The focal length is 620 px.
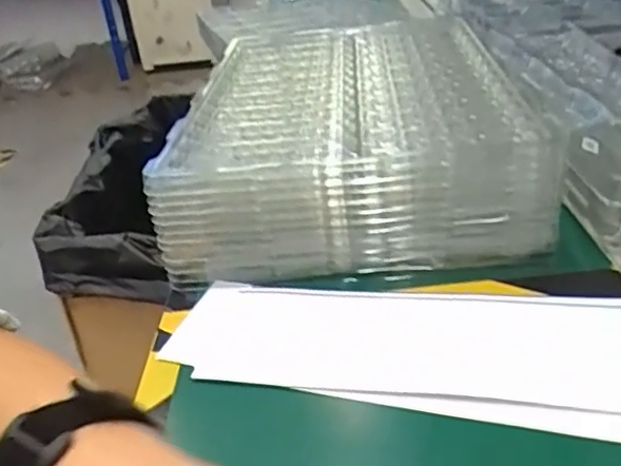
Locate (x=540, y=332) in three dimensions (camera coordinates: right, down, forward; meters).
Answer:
(0.144, 0.063, 0.386)

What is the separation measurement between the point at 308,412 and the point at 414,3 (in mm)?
1233

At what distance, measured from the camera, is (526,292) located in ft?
1.270

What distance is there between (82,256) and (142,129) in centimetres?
44.2

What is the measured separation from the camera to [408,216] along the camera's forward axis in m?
0.400

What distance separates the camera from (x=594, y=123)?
40.8cm

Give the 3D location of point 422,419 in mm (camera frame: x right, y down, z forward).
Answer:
(57, 95, 316)

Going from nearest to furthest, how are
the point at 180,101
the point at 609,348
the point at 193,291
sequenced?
the point at 609,348
the point at 193,291
the point at 180,101

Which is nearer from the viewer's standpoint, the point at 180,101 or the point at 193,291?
the point at 193,291

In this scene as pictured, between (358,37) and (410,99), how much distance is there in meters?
0.236

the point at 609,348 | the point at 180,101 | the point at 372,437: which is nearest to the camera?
the point at 372,437

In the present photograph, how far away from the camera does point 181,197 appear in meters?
0.399

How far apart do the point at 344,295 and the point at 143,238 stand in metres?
0.428

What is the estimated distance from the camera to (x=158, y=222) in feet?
1.344

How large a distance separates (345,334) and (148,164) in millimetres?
175

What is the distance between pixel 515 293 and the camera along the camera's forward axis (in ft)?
1.277

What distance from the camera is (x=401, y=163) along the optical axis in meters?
0.379

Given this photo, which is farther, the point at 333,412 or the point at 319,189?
the point at 319,189

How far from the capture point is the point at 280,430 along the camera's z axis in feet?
1.119

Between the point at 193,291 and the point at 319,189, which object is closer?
the point at 319,189

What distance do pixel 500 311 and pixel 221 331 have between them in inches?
7.81

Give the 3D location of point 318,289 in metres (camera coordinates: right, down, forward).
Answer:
(0.006, 0.038, 0.417)

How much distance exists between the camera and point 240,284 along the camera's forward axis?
0.428 meters
